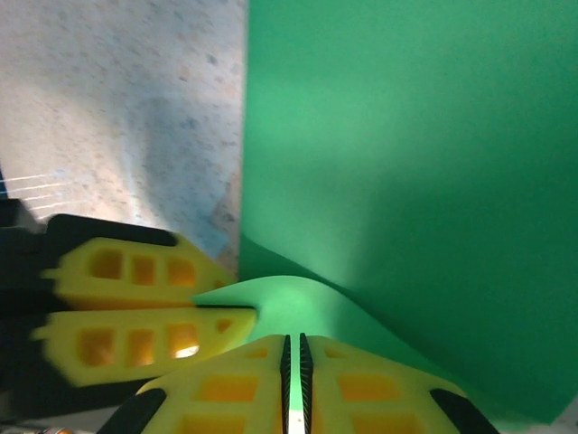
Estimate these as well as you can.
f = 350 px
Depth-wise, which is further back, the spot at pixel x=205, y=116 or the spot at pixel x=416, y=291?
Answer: spot at pixel x=205, y=116
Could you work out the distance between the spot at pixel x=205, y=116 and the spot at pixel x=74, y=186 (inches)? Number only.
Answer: 7.6
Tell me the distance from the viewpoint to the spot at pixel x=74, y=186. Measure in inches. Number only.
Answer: 10.5
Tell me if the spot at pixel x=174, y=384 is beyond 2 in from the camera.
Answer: yes
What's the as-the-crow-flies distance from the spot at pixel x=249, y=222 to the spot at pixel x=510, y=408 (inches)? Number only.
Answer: 3.4
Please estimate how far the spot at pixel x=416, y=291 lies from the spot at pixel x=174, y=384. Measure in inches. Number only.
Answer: 2.2
